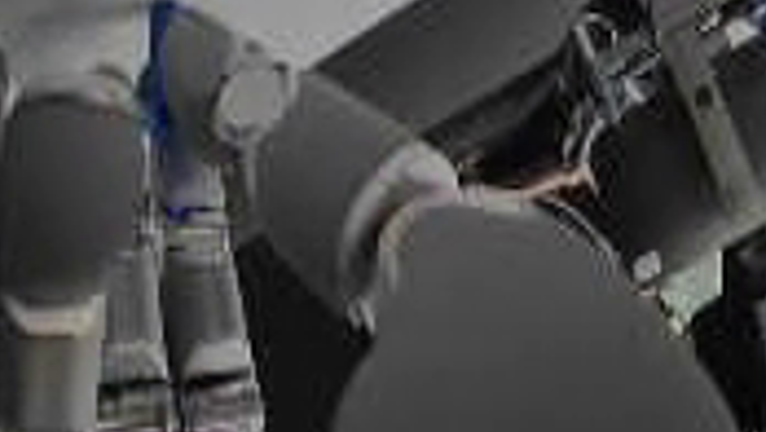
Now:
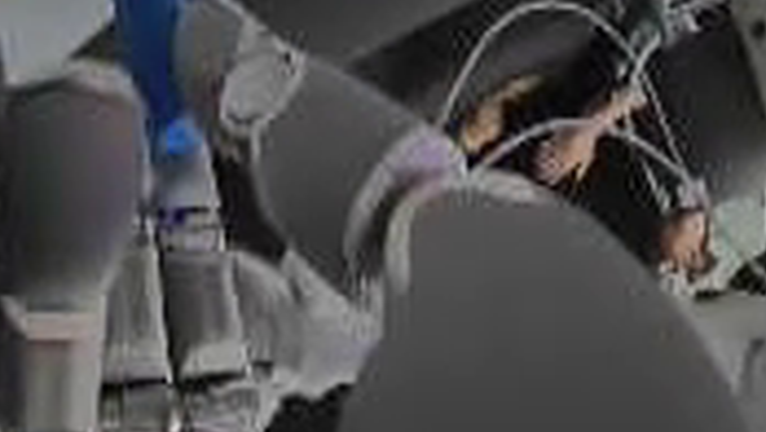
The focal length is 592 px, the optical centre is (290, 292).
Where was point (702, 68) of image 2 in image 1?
[648, 140]
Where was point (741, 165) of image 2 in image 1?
[693, 233]
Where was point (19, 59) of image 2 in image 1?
out of view
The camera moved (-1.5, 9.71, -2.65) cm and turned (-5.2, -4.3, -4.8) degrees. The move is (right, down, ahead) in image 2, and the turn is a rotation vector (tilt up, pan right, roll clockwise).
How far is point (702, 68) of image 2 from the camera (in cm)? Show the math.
Same point in image 1: (648, 140)
Lens distortion: too large to triangulate
Depth ≈ 103.1 cm
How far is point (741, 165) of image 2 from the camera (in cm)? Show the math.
Same point in image 1: (693, 233)
Lens distortion: too large to triangulate
Depth ≈ 102.2 cm
